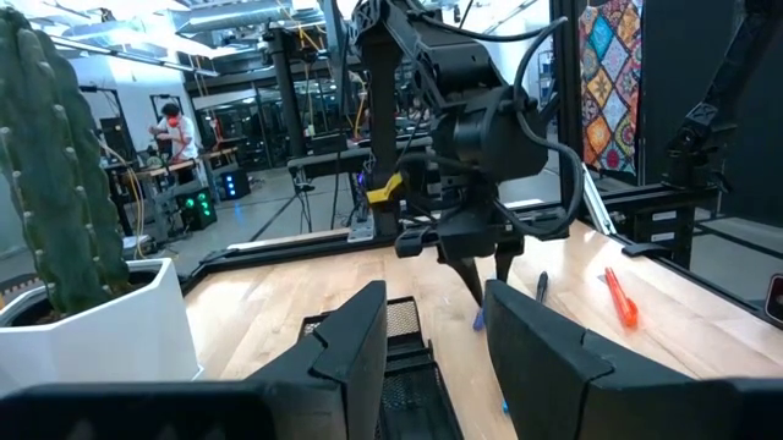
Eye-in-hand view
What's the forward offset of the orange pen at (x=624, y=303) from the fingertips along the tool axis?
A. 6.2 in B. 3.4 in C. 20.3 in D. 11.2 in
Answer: D
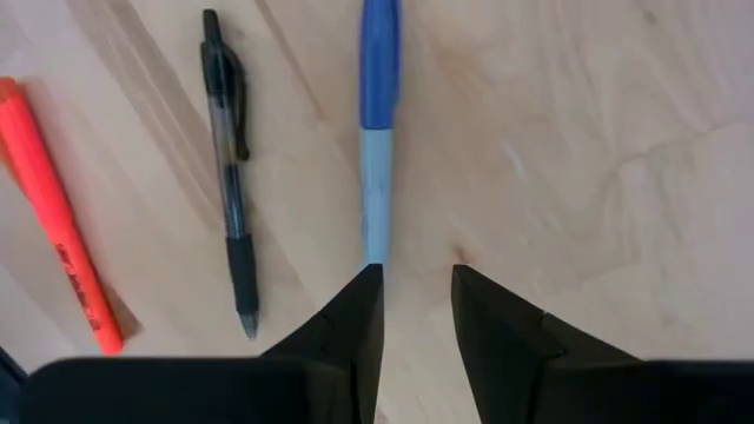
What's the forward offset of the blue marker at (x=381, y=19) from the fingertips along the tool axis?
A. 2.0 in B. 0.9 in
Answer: A
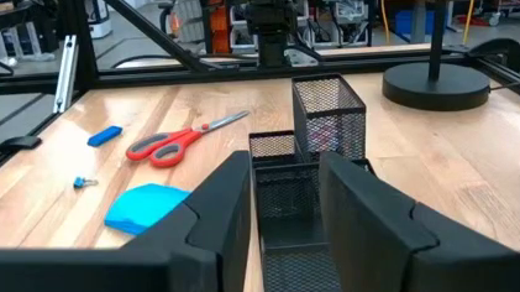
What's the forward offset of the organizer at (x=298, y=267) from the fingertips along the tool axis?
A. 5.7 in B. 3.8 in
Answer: A
